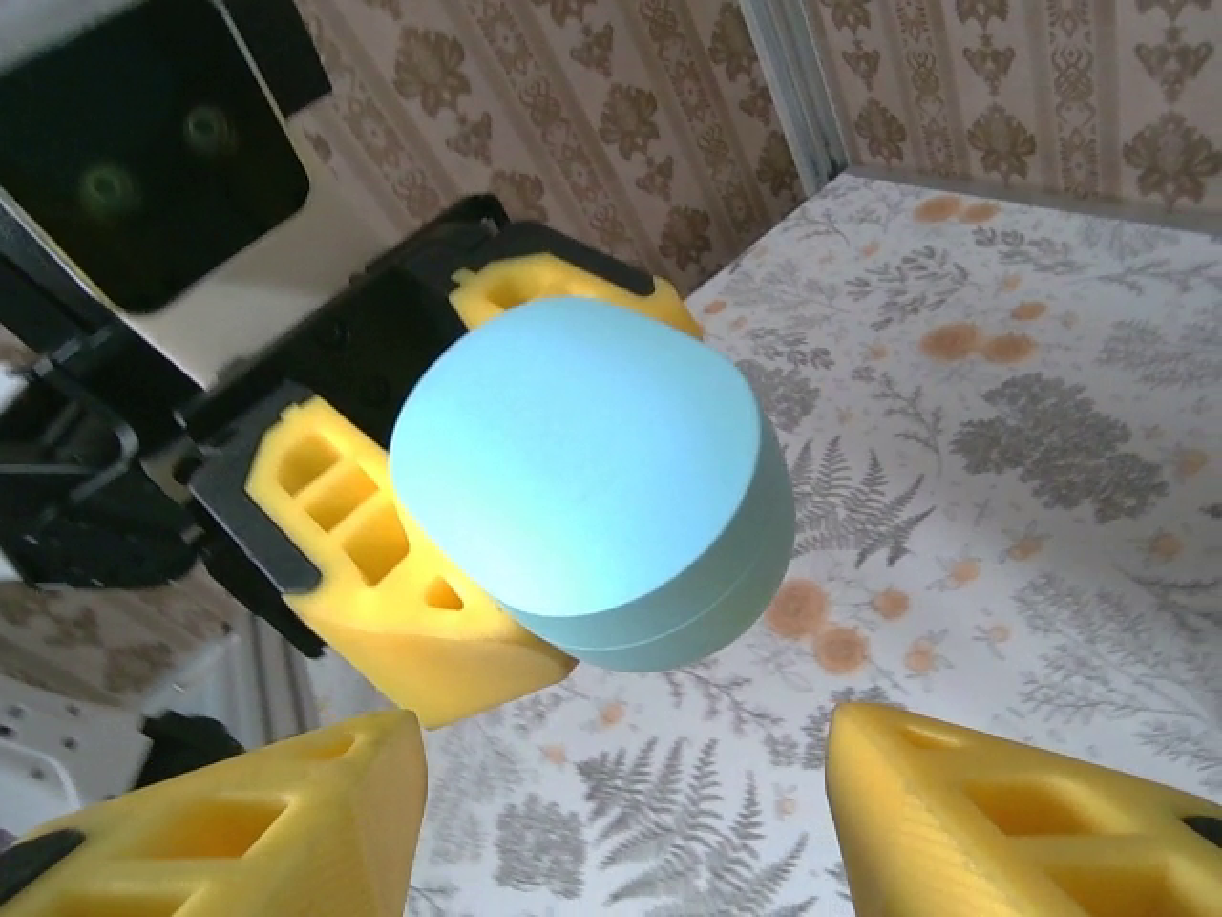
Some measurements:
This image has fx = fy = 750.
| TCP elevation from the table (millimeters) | 304 |
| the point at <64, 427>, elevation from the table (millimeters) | 329 |
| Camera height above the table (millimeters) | 385 |
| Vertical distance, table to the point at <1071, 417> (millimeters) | 0 |
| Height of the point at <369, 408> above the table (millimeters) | 322 |
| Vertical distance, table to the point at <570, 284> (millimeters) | 327 |
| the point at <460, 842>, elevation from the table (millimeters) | 0 |
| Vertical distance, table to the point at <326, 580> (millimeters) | 328 |
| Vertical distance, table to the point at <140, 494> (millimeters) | 302 |
